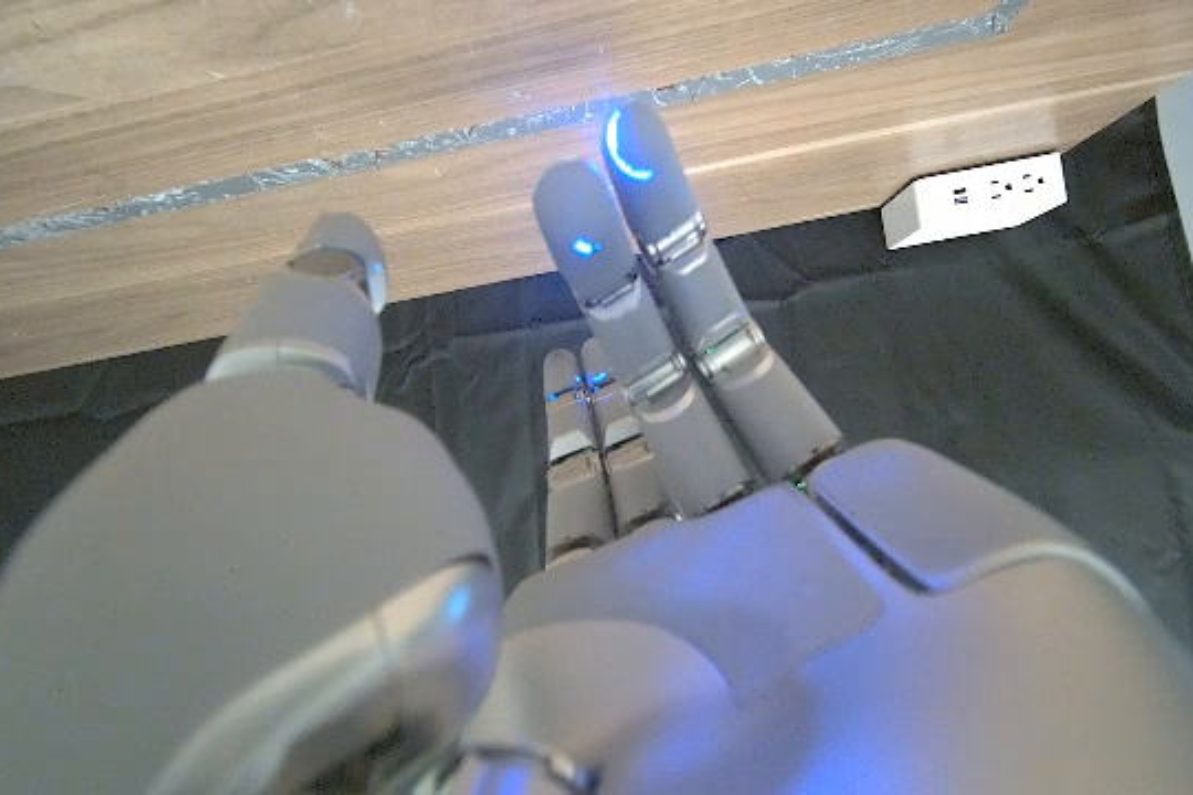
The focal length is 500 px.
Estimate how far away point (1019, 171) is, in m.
0.453
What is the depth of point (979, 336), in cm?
50.9
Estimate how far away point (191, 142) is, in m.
0.245
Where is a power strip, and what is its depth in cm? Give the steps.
Pixel: (979, 199)
Edge pixels: (968, 171), (979, 231)
Apparent span = √((979 - 968)² + (231 - 171)²) = 61 px
True span ≈ 6.0 cm
Depth = focal length · true span / apparent span = 500 · 6.0 / 61 = 49.2 cm
